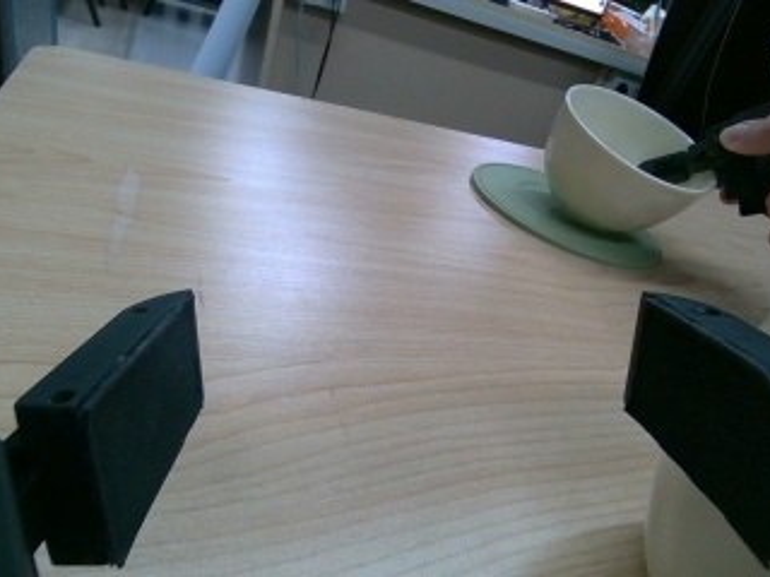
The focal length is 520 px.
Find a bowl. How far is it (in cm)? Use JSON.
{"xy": [629, 210], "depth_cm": 36.3}
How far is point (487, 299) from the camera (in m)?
0.272
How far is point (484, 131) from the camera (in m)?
1.735
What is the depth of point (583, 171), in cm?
35.8
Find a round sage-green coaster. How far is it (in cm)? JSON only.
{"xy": [511, 186], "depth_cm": 42.2}
